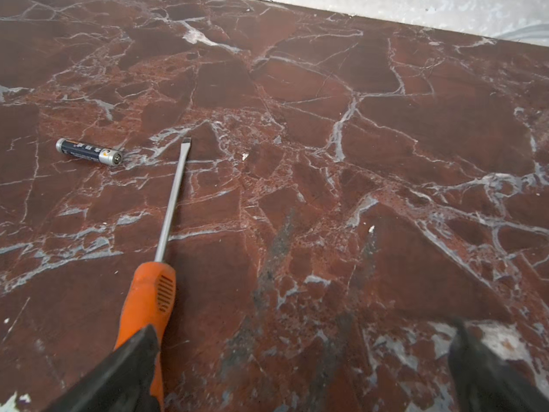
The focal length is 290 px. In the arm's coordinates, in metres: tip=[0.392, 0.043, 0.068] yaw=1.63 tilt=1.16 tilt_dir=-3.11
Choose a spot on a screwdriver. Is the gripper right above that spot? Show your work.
Screwdriver: at (149, 302)
Where the gripper would land: (287, 374)
Offset right in the picture ≈ -0.065 m
Offset up in the picture ≈ 0.023 m
Picture right, in the arm's axes = (cos(yaw), sin(yaw)) = (cos(1.63), sin(1.63)) = (-0.059, 0.998)
Picture up, in the arm's axes = (-sin(yaw), cos(yaw)) = (-0.998, -0.059)
Move = offset right × picture right + offset up × picture up = -0.065 × (-0.059, 0.998) + 0.023 × (-0.998, -0.059) = (-0.019, -0.066) m
New position = tip + move = (0.392, 0.043) + (-0.019, -0.066) = (0.373, -0.023) m
Length of the move = √((-0.019)² + (-0.066)²) = 0.069 m
Lined up (within 0.02 m)? 0.069 ≥ 0.02, so no
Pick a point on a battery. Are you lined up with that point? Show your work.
Battery: at (88, 151)
Where the gripper would land: (287, 374)
Offset right in the picture ≈ -0.138 m
Offset up in the picture ≈ 0.119 m
Picture right, in the arm's axes = (cos(yaw), sin(yaw)) = (cos(1.63), sin(1.63)) = (-0.059, 0.998)
Picture up, in the arm's axes = (-sin(yaw), cos(yaw)) = (-0.998, -0.059)
Move = offset right × picture right + offset up × picture up = -0.138 × (-0.059, 0.998) + 0.119 × (-0.998, -0.059) = (-0.111, -0.145) m
New position = tip + move = (0.392, 0.043) + (-0.111, -0.145) = (0.281, -0.102) m
Length of the move = √((-0.111)² + (-0.145)²) = 0.183 m
Lined up (within 0.02 m)? 0.183 ≥ 0.02, so no
